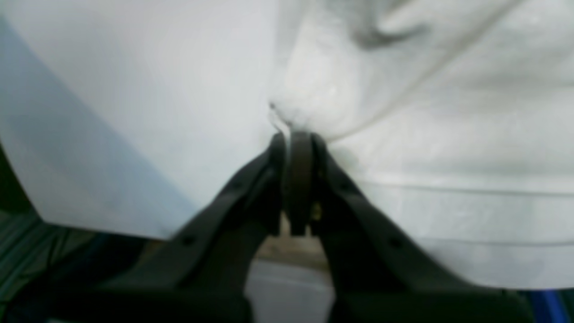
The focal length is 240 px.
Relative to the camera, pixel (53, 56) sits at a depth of 12.3 cm.
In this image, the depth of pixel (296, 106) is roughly 10.9 cm.
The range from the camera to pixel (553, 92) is 9.3 cm.
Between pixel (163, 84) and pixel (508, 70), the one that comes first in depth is pixel (508, 70).
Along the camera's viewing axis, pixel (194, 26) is 10.3 cm out.
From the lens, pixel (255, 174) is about 9.1 cm away.
